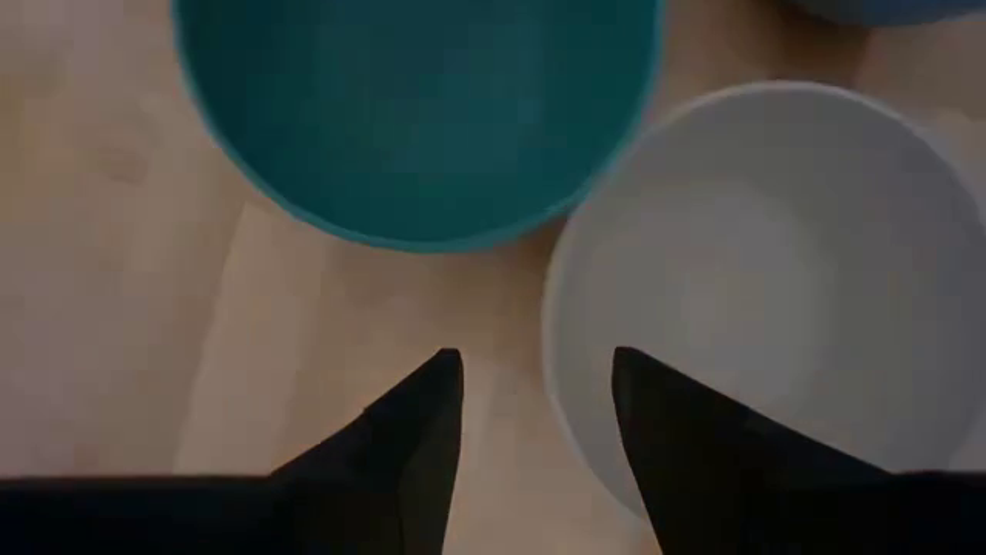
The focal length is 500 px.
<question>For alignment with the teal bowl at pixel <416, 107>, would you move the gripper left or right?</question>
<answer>left</answer>
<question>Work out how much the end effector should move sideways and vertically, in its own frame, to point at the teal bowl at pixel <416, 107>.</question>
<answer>left: 0.043 m, then up: 0.053 m</answer>
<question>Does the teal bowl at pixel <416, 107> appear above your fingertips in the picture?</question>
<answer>yes</answer>
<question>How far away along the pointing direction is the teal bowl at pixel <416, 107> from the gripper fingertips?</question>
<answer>about 0.117 m</answer>
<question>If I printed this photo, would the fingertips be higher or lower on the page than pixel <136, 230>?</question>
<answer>lower</answer>
